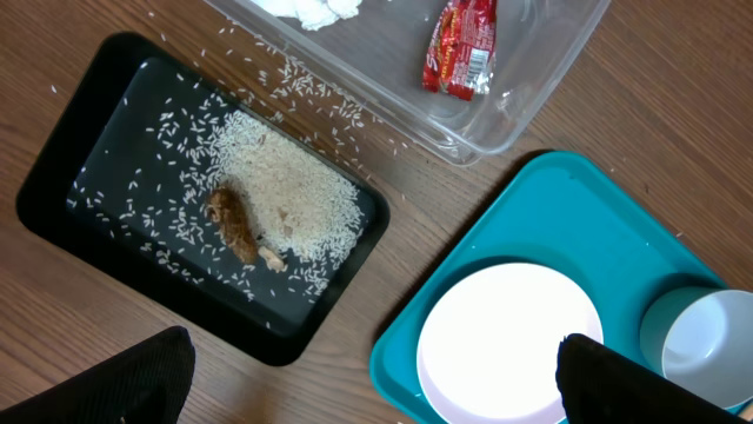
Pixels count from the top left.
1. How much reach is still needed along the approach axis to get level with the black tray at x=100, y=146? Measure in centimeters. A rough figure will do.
~26 cm
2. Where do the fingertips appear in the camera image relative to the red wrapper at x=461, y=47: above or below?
below
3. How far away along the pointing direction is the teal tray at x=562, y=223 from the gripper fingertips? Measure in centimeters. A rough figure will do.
~27 cm
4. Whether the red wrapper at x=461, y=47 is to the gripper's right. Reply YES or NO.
YES
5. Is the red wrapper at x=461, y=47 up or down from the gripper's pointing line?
up
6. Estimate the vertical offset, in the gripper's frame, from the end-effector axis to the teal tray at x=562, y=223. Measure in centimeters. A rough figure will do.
10 cm down
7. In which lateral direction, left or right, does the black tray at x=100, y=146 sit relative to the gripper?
left
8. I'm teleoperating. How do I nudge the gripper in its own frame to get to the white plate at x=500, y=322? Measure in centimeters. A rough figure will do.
12 cm right, 20 cm down, 23 cm forward
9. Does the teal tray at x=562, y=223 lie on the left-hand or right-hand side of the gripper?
right
